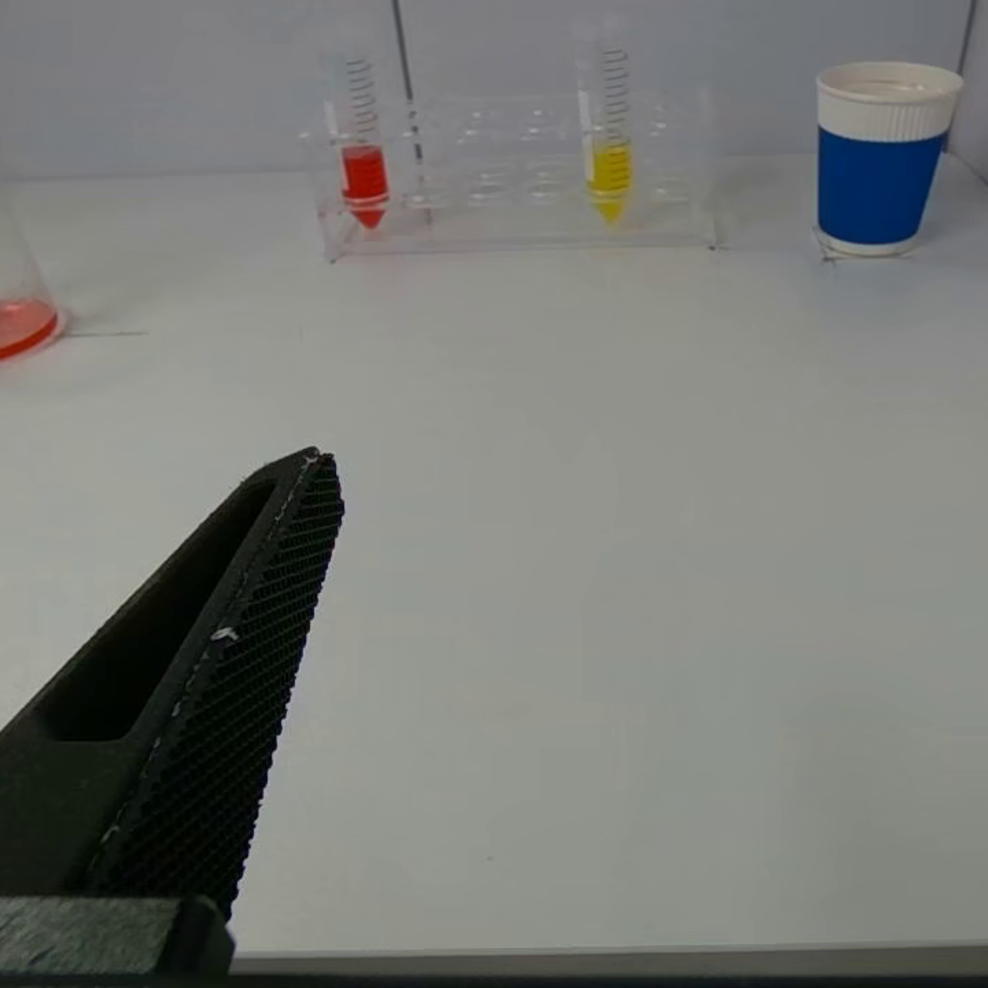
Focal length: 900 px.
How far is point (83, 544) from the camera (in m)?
0.336
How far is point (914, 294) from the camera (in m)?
0.479
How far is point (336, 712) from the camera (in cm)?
26.9
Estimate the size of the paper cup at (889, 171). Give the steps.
Physical size ≈ 10.9 cm
Edge pixels: (889, 62), (889, 254)
Size in pixels = 254 − 62 = 192 px
